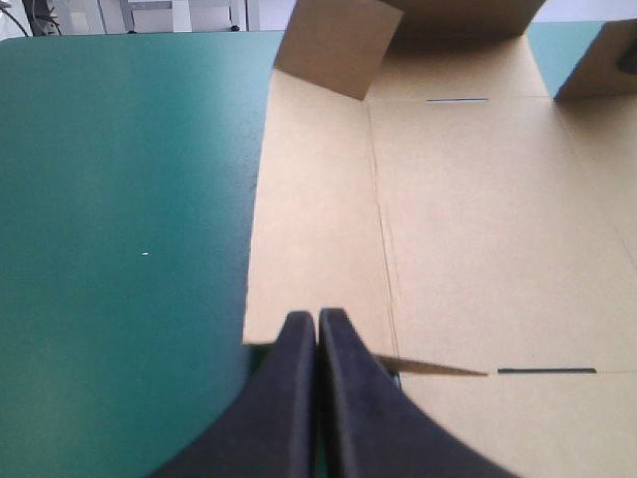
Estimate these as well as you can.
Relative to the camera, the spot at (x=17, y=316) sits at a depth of 336 millimetres.
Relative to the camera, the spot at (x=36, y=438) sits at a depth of 278 millimetres.
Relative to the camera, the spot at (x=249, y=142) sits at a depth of 499 millimetres.
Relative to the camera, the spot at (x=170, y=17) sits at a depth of 2499 millimetres.
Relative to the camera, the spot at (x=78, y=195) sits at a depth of 430 millimetres.
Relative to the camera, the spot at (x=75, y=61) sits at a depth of 624 millimetres.
